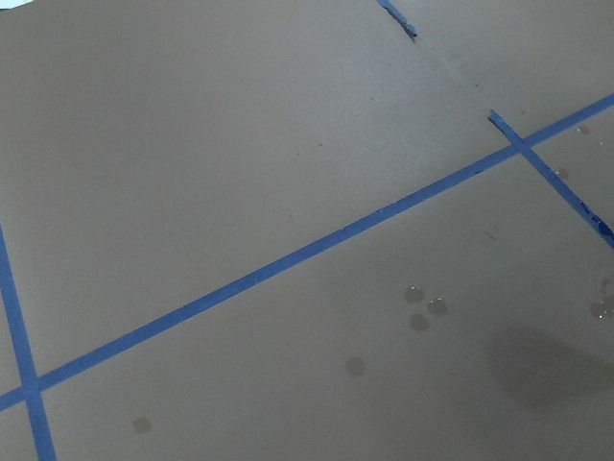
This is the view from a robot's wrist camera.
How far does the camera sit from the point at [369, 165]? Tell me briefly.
Measured from the camera, the point at [369, 165] is 36.5cm away.

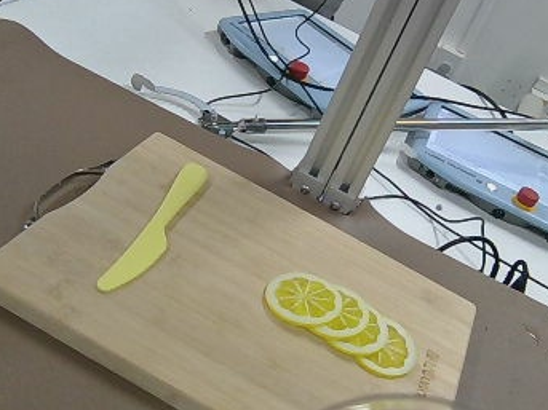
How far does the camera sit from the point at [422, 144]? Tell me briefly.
Measured from the camera, the point at [422, 144] is 104.2cm away.

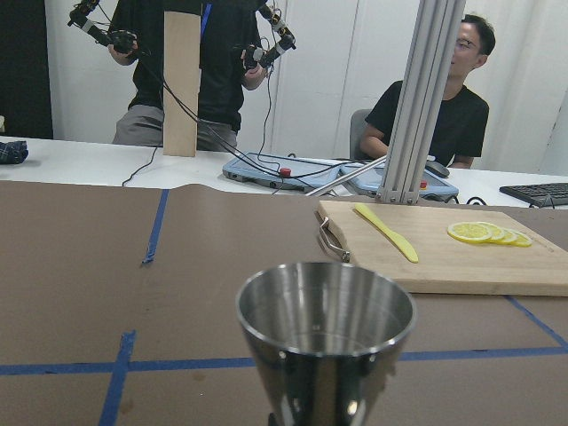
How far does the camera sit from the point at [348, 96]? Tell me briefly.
Measured from the camera, the point at [348, 96] is 259.7cm away.

